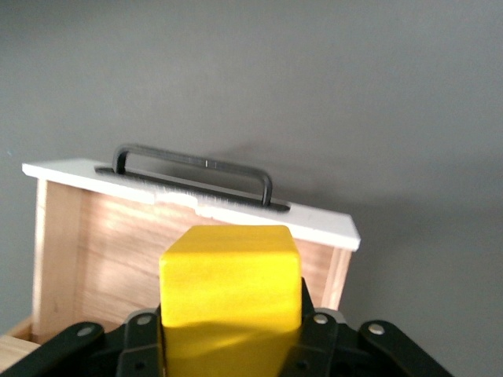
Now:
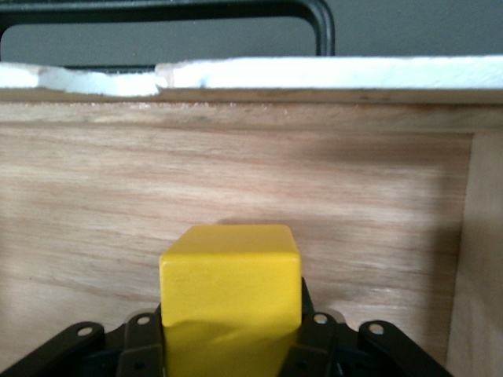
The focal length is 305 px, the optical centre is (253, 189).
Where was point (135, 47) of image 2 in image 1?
[181, 131]
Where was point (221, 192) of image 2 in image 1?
hidden
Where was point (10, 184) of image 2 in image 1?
[110, 213]
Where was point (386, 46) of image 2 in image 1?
[328, 159]
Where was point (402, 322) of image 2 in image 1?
hidden
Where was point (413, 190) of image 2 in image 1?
[306, 255]
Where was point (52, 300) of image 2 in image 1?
[121, 274]
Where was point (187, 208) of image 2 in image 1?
hidden
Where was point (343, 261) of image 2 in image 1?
hidden
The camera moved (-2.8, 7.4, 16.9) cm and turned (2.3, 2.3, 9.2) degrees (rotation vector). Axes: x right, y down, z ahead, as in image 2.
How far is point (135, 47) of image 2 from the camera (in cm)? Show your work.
In image 1: (181, 131)
Lens distortion: small
With the camera's turn undone = (181, 131) rotated by (-2.3, -2.3, -9.2) degrees = (161, 156)
Shift in y = 156 - 47 = 109 px
Pixels from centre = 156 - 189 = -33 px
Depth = (focal length · move down - pixels from centre · move ahead) / shift = (305 · 7.4 - (-33) · 16.9) / 109 = (2257 - (-557.7)) / 109 = 2814.7 / 109 = 25.8 cm
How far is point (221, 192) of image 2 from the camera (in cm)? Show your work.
In image 1: hidden, so can't triangulate
Depth ≈ 17.1 cm
